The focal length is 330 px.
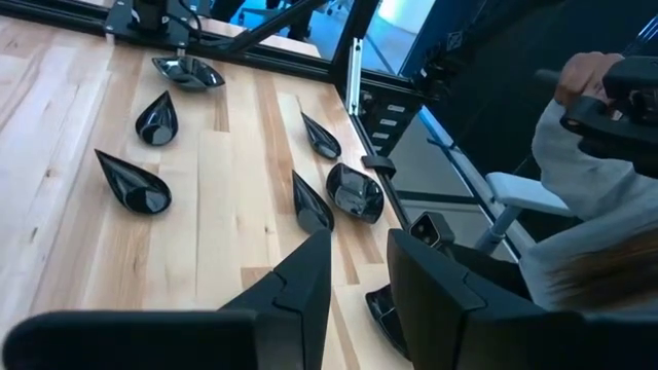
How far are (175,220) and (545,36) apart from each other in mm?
2277

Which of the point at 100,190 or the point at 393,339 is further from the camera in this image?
the point at 100,190

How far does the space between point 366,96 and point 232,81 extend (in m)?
0.311

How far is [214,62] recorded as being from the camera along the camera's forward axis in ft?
2.024

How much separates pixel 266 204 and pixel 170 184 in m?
0.115

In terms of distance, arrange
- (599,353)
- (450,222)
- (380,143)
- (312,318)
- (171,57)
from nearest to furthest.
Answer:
(599,353)
(312,318)
(171,57)
(380,143)
(450,222)

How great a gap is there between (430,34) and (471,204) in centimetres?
149.0

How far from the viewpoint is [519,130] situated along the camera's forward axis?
206.1cm

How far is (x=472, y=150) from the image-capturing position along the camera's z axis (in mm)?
2381

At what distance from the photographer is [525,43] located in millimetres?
2008

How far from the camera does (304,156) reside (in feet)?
1.688

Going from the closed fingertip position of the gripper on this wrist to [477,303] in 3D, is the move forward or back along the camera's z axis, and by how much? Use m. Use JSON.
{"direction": "back", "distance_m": 0.049}

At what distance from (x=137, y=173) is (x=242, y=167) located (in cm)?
12.8

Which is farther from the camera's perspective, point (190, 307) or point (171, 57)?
point (171, 57)

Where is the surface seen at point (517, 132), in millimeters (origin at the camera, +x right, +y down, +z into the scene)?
(1166, -352, 2069)

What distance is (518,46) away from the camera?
2.048 m

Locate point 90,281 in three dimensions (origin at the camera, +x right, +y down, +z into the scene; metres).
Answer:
(-0.209, 0.081, 0.287)

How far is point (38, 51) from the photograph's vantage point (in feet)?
1.535

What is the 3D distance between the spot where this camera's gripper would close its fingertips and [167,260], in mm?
279

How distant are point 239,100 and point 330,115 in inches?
6.64

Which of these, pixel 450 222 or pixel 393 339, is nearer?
pixel 393 339

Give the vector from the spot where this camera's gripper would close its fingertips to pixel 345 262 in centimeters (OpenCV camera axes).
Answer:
(0.8, 7.0, 28.9)

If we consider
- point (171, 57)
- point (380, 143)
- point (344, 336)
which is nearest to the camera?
point (344, 336)

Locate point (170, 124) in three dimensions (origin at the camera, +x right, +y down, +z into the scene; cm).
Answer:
(-21.3, -8.4, 43.9)

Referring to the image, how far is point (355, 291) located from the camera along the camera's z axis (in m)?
0.375

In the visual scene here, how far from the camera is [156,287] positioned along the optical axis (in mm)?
303

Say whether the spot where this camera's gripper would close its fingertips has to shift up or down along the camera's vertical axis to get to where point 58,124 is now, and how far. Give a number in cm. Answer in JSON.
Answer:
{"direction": "up", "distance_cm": 9.4}
